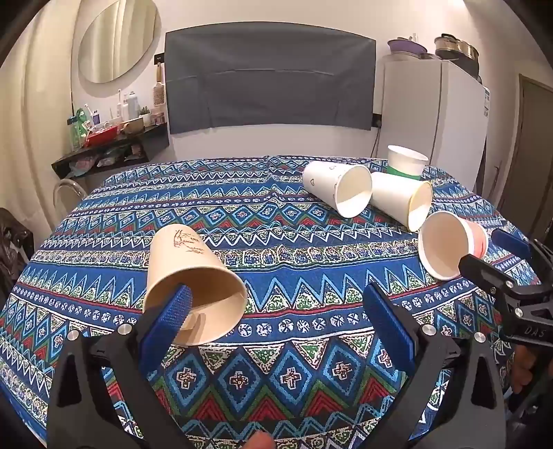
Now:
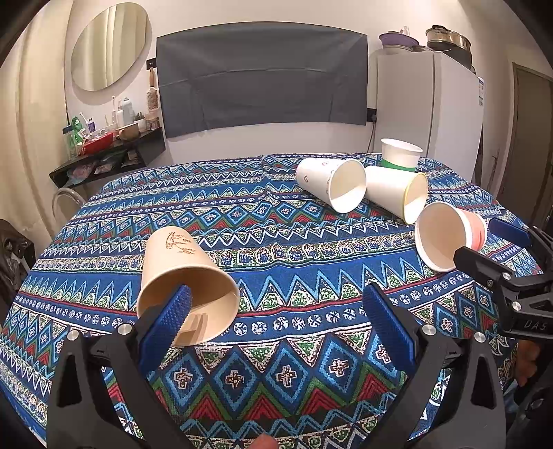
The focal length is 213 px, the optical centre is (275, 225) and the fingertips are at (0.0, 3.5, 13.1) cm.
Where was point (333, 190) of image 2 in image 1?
[339, 194]
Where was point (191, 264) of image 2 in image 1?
[201, 264]
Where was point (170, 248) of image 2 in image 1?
[179, 247]
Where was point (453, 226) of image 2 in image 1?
[456, 235]
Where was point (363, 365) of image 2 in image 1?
[365, 369]
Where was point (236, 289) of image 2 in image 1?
[244, 290]
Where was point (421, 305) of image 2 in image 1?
[423, 311]
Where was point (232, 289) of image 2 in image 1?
[240, 290]
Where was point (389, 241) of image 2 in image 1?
[392, 248]
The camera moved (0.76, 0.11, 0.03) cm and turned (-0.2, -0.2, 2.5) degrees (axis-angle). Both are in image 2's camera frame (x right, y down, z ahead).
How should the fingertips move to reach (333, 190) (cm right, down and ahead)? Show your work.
Same point in image 1: (339, 194)
Lens distortion: small
Without the rotation = (339, 194) rotated by (0.2, 0.2, -2.5) degrees = (338, 190)
Disparity in x = 338 − 333 = 5 px, too small to triangulate
Estimated depth ≈ 28.4 cm
Right of the camera ≈ 8.0 cm
Down from the camera ≈ -4.8 cm
Offset = (right, down, depth) − fingertips = (8.0, -4.8, 28.4) − (0.0, 3.5, 13.1) = (8.0, -8.3, 15.3) cm
Between the fingers? no
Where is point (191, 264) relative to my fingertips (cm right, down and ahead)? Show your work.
Same point in image 1: (201, 264)
Lens distortion: too large to triangulate
Estimated depth ≈ 11.4 cm
Right of the camera ≈ -4.8 cm
Down from the camera ≈ 2.2 cm
Offset = (right, down, depth) − fingertips = (-4.8, 2.2, 11.4) − (0.0, 3.5, 13.1) = (-4.8, -1.3, -1.7) cm
Between the fingers? maybe
